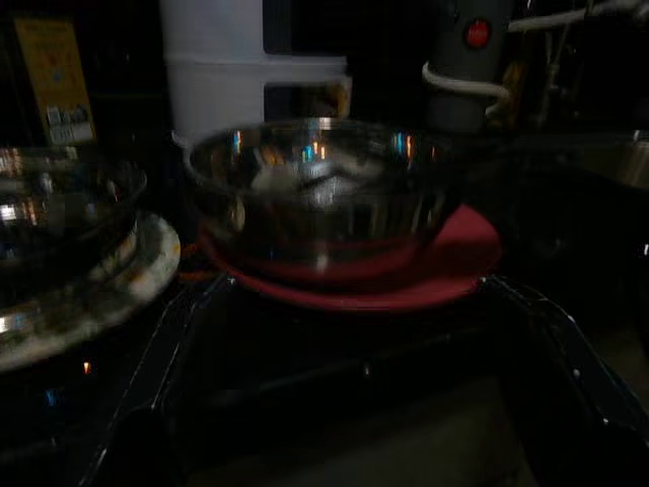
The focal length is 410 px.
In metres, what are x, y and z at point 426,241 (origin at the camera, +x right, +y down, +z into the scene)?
(0.055, 0.003, 0.228)

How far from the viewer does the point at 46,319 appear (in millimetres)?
196

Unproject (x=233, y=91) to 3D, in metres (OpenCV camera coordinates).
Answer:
(-0.103, -0.159, 0.458)

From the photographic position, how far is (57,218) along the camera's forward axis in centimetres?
26.2

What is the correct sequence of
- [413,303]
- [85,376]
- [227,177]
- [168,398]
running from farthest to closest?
1. [227,177]
2. [413,303]
3. [85,376]
4. [168,398]

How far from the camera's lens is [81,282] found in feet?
0.698

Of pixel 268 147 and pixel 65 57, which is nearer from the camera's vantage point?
pixel 268 147

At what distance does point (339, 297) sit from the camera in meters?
0.224

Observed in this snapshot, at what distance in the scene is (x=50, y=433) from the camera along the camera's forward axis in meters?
0.158

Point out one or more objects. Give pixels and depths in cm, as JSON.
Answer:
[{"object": "red plate", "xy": [406, 280], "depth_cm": 25.0}, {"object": "steel bowl", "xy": [319, 184], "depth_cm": 28.6}]

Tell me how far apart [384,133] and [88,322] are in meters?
0.224

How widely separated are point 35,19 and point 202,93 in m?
0.195

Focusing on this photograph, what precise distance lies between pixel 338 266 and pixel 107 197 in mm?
168

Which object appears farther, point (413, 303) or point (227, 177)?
point (227, 177)

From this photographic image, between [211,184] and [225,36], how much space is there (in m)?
0.295

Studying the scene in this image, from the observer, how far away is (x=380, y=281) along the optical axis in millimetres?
242

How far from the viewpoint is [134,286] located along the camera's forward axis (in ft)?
0.758

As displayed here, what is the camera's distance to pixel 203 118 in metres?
0.473
